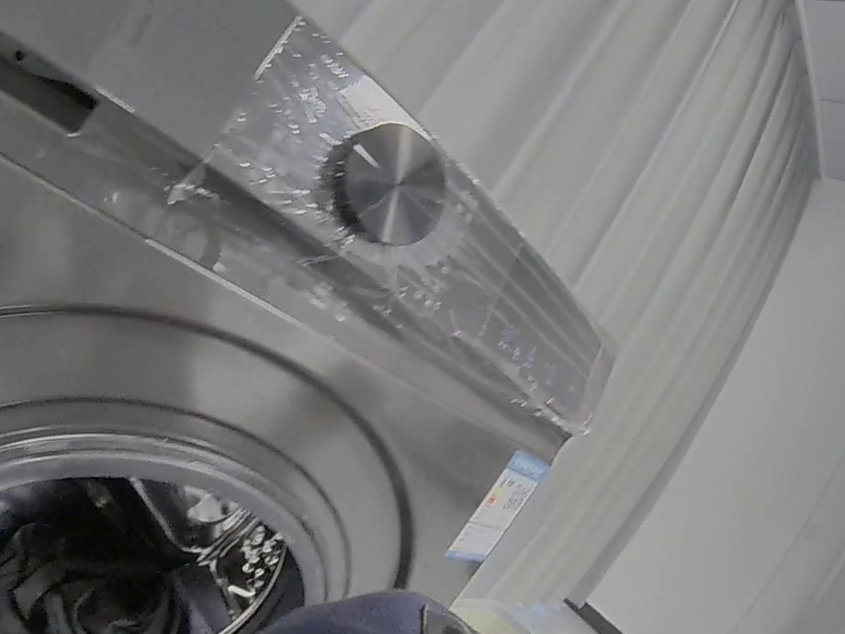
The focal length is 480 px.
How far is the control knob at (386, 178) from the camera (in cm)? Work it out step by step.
Real span ≈ 6.2 cm
Edges: (370, 128), (409, 246)
Span in the image = sqrt((409 - 370)^2 + (246 - 128)^2) = 124 px
Distance from the camera = focal length * real span / span in the image = 480 * 6.2 / 124 = 24.0 cm
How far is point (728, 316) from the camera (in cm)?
188.4
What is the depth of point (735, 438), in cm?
203.5
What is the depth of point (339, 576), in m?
0.35
